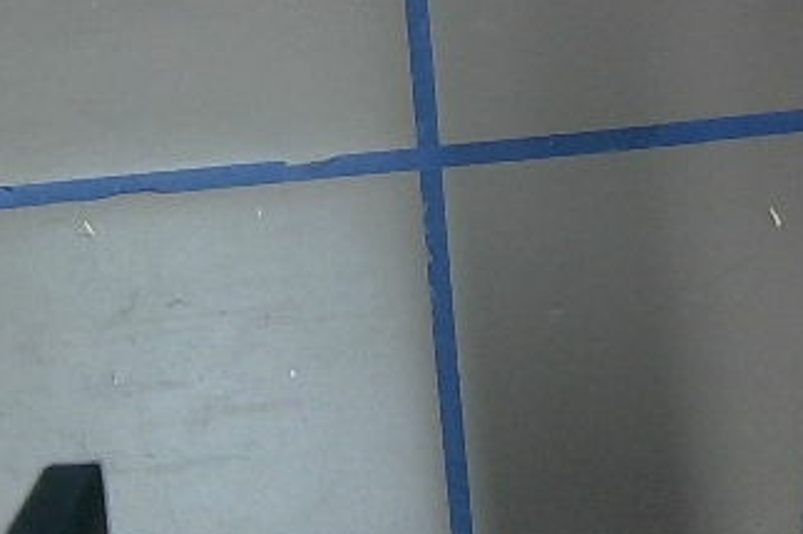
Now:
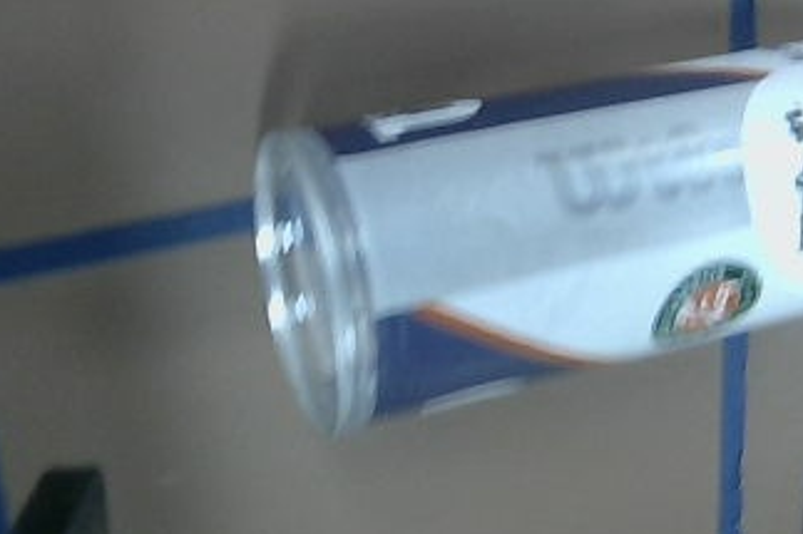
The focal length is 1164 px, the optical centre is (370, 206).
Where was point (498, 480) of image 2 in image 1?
[794, 359]
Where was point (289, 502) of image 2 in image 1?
[637, 347]
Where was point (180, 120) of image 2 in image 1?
[578, 73]
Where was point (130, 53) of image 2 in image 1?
[552, 30]
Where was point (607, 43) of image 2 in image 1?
out of view
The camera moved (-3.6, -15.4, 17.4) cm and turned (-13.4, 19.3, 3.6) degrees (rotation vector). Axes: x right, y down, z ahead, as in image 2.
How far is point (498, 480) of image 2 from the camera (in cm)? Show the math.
Same point in image 1: (794, 359)
Lens distortion: small
With the camera's turn undone = (794, 359) rotated by (13.4, -19.3, -3.6) degrees = (383, 69)
Parallax in y = 69 - 480 = -411 px
Pixels from centre = 69 - 206 = -137 px
Depth = (focal length × move down - pixels from centre × move ahead) / parallax = (1164 × (-15.4) - (-137) × 17.4) / (-411) = (-17925.6 - (-2383.8)) / (-411) = -15541.8 / (-411) = 37.8 cm
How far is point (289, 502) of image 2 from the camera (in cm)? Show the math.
Same point in image 1: (637, 347)
Lens distortion: small
With the camera's turn undone = (637, 347) rotated by (13.4, -19.3, -3.6) degrees = (238, 67)
Parallax in y = 67 - 502 = -435 px
Pixels from centre = 67 - 206 = -139 px
Depth = (focal length × move down - pixels from centre × move ahead) / parallax = (1164 × (-15.4) - (-139) × 17.4) / (-435) = (-17925.6 - (-2418.6)) / (-435) = -15507 / (-435) = 35.6 cm
